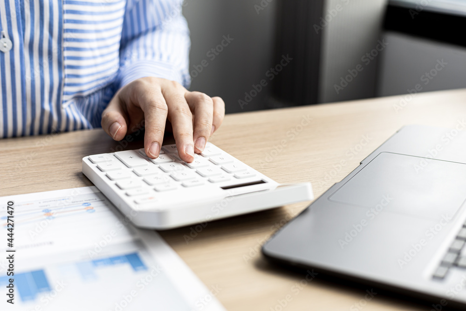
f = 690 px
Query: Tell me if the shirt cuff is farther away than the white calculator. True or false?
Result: True
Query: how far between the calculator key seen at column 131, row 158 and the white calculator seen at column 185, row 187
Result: 7.1 cm
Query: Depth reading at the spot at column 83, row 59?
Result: 70.1 cm
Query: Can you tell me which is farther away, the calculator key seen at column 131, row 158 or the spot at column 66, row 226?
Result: The calculator key seen at column 131, row 158
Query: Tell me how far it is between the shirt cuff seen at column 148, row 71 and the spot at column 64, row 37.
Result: 9.6 cm
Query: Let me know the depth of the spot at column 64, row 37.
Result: 67.7 cm
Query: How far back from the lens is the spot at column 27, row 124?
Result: 68.1 cm
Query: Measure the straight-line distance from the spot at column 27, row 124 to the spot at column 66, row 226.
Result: 26.0 cm
